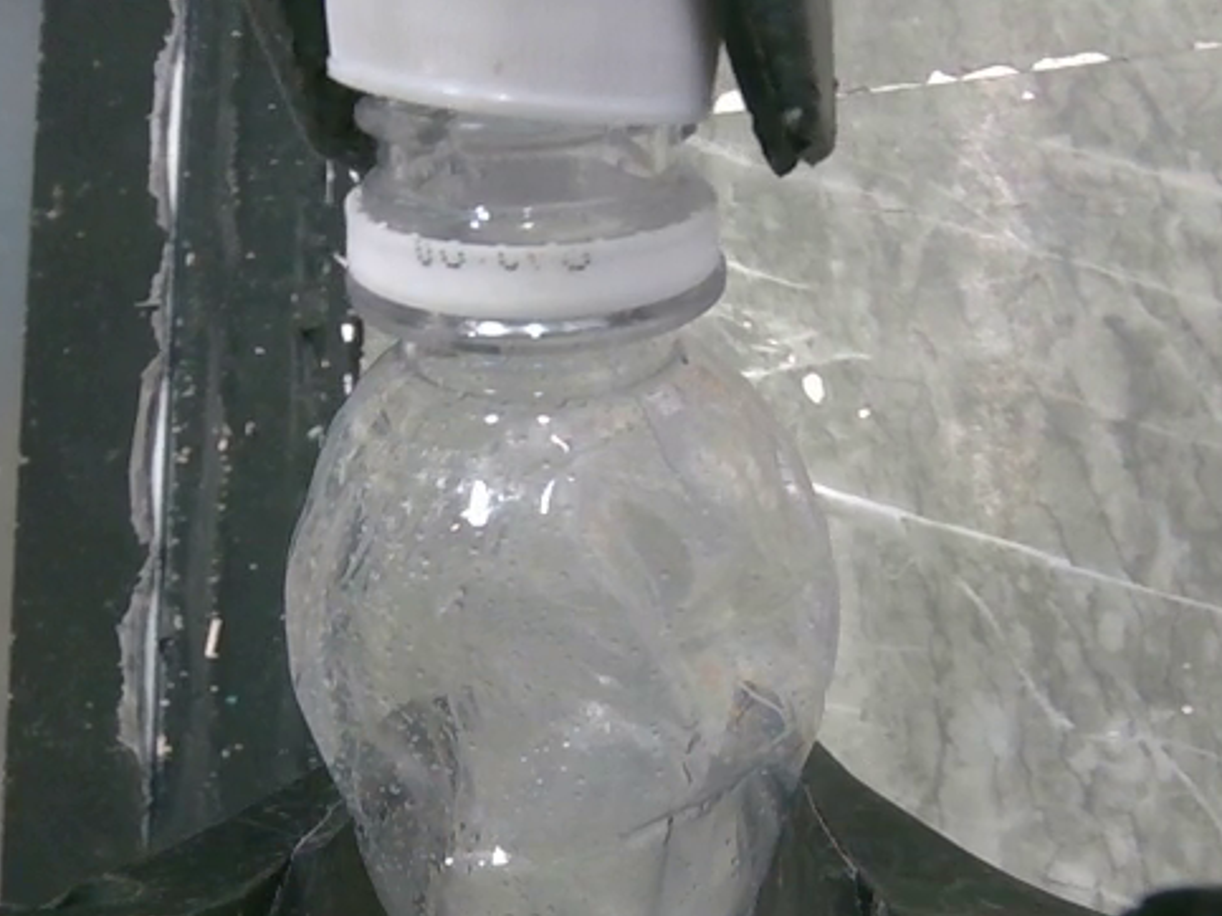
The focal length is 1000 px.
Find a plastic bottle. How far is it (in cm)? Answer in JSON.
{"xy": [562, 575], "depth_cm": 8.2}
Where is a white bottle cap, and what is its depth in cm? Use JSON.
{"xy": [567, 56], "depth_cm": 6.7}
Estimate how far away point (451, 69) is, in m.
0.07
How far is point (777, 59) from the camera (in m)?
0.07
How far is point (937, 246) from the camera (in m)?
0.27
